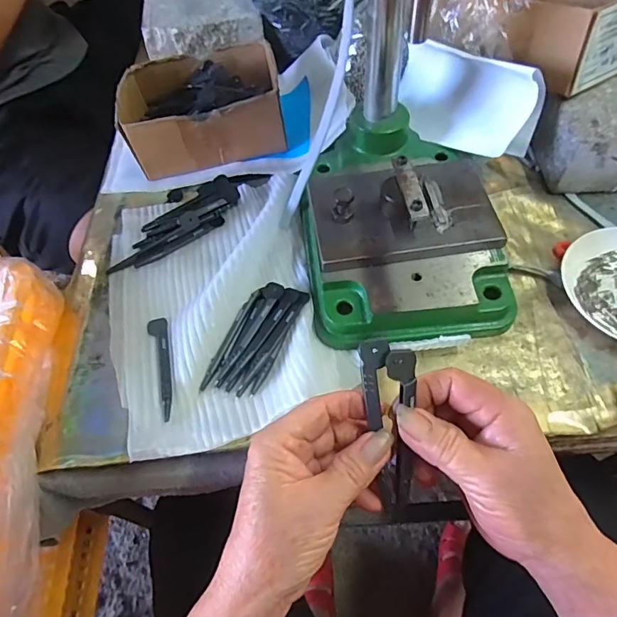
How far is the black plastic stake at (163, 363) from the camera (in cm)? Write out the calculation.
Edge pixels: (156, 319), (166, 422)
Real span: about 8.4 cm
Apparent span = sqrt((166 - 156)^2 + (422 - 319)^2) = 103 px
Focal length: about 470 px
Distance = focal length * real span / apparent span = 470 * 8.4 / 103 = 38.3 cm
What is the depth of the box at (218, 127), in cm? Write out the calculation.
Edge pixels: (116, 128), (278, 95)
Real span: about 18.2 cm
Apparent span = sqrt((278 - 116)^2 + (128 - 95)^2) = 165 px
Distance = focal length * real span / apparent span = 470 * 18.2 / 165 = 51.8 cm
